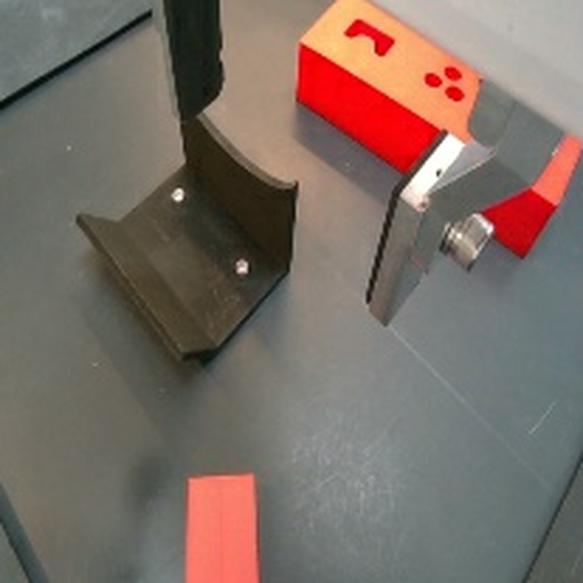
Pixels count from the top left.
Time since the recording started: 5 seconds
**Is the spot located at (195, 252) out past 20 centimetres from the camera?**
Yes

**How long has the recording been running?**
5 seconds

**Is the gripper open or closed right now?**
It is open, with a wide gap between its two fingers.

**Assess if point (522, 519) is at a larger distance from the camera than point (466, 209).**
Yes

**For this image, determine the depth of the spot located at (384, 88). (in cm) A rough figure will do. Don't use digits.**
Thirty-six centimetres

**Point (221, 460) to the spot located at (195, 252), how far? (in cm) A rough figure will do. Don't use digits.**
Twelve centimetres

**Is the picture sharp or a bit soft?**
It looks a bit soft and low in resolution, though the main shapes are still clear.

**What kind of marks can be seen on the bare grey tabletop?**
Fine, pale scratches and scuffs

